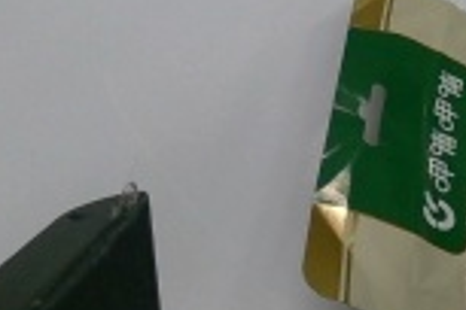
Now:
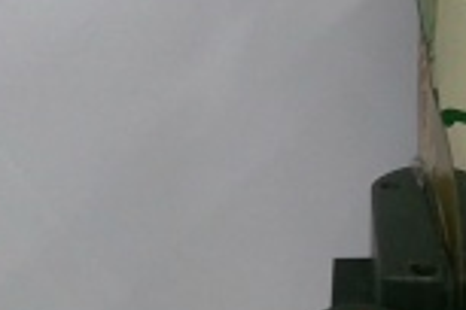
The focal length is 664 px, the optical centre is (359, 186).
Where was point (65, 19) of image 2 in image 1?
[224, 102]
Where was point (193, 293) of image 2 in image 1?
[305, 279]
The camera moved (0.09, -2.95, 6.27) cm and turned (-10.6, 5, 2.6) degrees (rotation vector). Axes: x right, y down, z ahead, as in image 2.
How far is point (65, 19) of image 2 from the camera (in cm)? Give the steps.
Match in image 1: (224, 102)
Lens distortion: small
Without the rotation = (224, 102) rotated by (10.6, -5, -2.6) degrees = (148, -23)
Parallax in x = 148 - 65 = 83 px
Pixels from centre = 148 - 359 = -211 px
Depth = (focal length * move right - pixels from centre * move ahead) / parallax = (664 * 0.09 - (-211) * 6.27) / 83 = (59.76 - (-1322.97)) / 83 = 1382.73 / 83 = 16.7 cm
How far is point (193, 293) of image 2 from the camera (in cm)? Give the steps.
Match in image 1: (305, 279)
Lens distortion: small
Without the rotation = (305, 279) rotated by (10.6, -5, -2.6) degrees = (248, 160)
Parallax in y = 160 - 293 = -133 px
Pixels from centre = 160 - 186 = -26 px
Depth = (focal length * move down - pixels from centre * move ahead) / parallax = (664 * (-2.95) - (-26) * 6.27) / (-133) = (-1958.8 - (-163.02)) / (-133) = -1795.78 / (-133) = 13.5 cm
